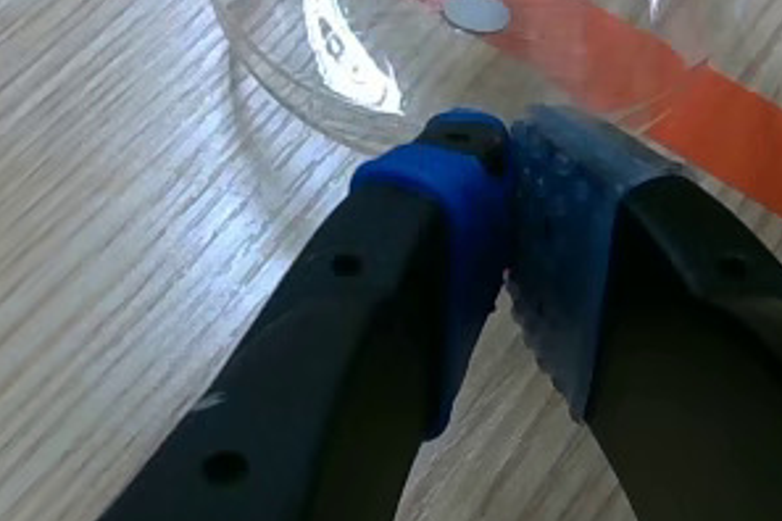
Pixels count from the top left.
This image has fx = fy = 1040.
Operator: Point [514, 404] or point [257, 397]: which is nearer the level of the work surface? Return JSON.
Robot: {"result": "point [514, 404]"}
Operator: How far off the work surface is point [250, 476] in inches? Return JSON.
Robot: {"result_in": 3.4}
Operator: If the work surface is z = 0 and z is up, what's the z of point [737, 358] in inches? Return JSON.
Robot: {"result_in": 3.0}
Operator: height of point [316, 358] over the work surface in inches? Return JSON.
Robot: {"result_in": 3.1}
